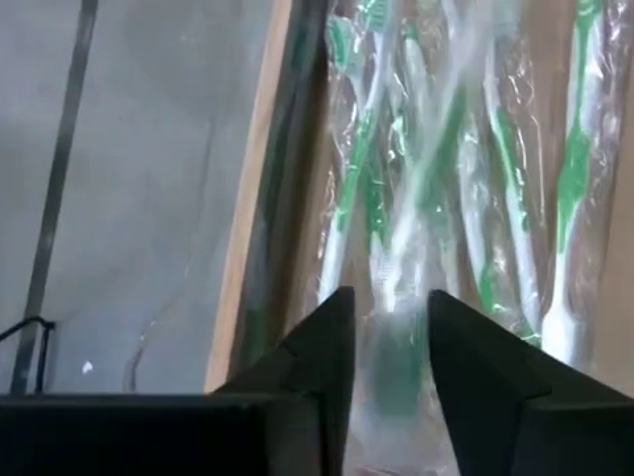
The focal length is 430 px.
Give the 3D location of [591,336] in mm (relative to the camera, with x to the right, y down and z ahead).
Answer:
(124, 45, 183)

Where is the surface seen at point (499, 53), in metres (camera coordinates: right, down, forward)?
(0.088, -0.088, 0.198)

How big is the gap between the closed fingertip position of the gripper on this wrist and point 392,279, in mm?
94

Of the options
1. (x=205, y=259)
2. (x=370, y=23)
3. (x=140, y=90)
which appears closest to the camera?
(x=370, y=23)

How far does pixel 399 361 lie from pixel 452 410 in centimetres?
11.8

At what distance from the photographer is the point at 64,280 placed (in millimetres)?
1509

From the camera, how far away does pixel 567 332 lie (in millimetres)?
173

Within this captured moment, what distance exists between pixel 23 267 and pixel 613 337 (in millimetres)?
1828

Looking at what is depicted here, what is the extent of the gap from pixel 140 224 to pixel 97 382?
532 mm

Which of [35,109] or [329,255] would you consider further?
[35,109]

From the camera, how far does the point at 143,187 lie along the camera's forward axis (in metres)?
1.406

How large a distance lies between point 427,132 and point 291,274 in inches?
4.02

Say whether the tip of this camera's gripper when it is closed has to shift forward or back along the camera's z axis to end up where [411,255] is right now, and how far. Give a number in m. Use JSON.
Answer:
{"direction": "forward", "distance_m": 0.091}

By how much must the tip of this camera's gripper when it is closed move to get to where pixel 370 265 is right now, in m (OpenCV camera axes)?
(0.007, -0.007, 0.100)

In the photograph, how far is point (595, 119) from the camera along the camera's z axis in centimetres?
18.6

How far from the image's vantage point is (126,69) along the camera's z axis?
57.20 inches

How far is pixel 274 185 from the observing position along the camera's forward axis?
0.754 feet

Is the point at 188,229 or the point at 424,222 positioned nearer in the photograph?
the point at 424,222

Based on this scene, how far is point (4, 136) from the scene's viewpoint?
166.3cm

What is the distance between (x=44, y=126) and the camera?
1594 millimetres

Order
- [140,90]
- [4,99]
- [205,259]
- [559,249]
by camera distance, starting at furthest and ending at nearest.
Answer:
1. [4,99]
2. [140,90]
3. [205,259]
4. [559,249]

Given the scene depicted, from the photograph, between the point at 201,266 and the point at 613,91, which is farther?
the point at 201,266

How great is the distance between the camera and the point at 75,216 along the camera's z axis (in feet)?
4.949

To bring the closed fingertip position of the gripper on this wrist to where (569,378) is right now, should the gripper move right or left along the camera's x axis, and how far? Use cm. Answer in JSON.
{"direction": "right", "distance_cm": 1.8}

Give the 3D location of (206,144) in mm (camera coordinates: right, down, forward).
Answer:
(-327, -278, 1315)

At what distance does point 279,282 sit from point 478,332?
0.537 feet

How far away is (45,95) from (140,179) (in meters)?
0.545
